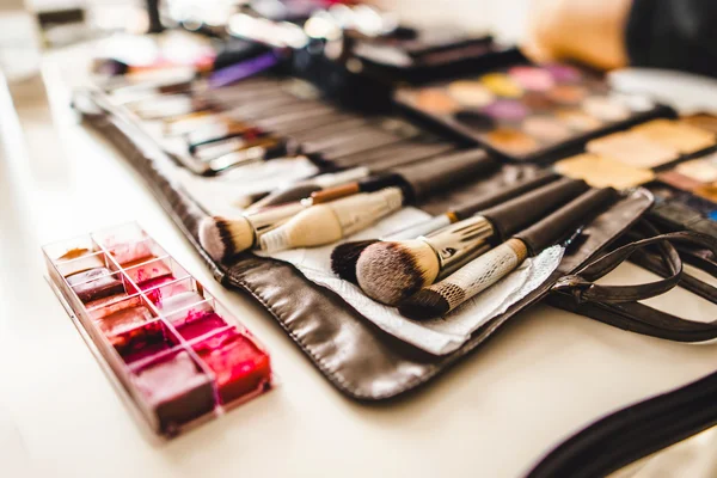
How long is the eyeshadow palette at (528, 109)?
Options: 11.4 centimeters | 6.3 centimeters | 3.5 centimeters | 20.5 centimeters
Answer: 20.5 centimeters
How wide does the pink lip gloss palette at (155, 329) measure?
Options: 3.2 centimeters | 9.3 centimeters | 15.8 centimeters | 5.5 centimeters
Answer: 5.5 centimeters
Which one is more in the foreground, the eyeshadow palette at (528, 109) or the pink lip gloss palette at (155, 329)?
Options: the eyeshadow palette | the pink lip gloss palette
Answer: the pink lip gloss palette
